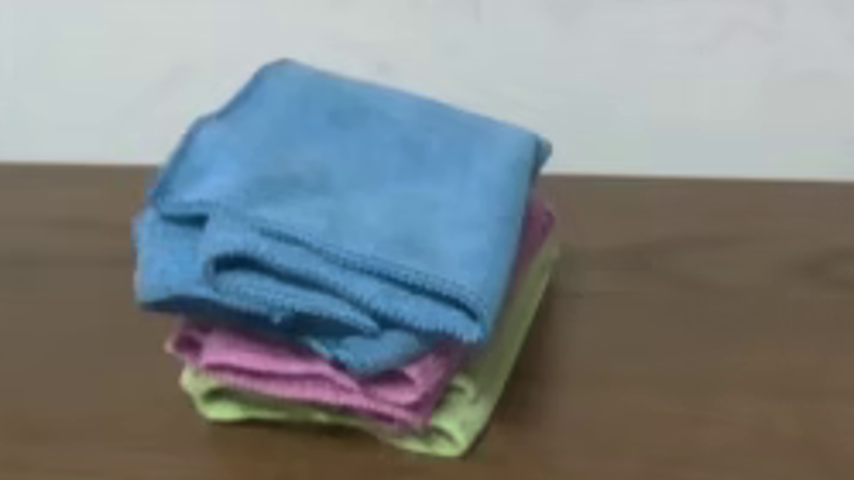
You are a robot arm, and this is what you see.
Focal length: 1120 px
Depth estimate for the blue cloth at 330,224, please. (in millimeters) A rough figure will do. Digits only.
377
What distance separates the green cloth at 451,433 from the camera? (in millimeters) A rough figure will do. Digits only.
401
More than 60 mm wide: is that true of the blue cloth at 330,224?
Yes.
